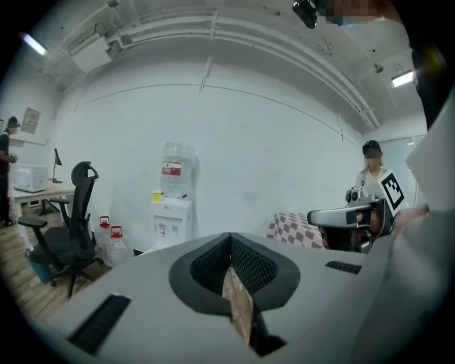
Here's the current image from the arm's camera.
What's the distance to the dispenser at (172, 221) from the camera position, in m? roughly 0.76m
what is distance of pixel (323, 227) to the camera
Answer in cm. roughly 14cm
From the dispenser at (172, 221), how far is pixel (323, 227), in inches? roughly 35in
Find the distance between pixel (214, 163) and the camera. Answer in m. roughly 1.05m
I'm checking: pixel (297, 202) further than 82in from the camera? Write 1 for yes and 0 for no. 0
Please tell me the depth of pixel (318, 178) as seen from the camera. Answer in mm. roughly 1263mm
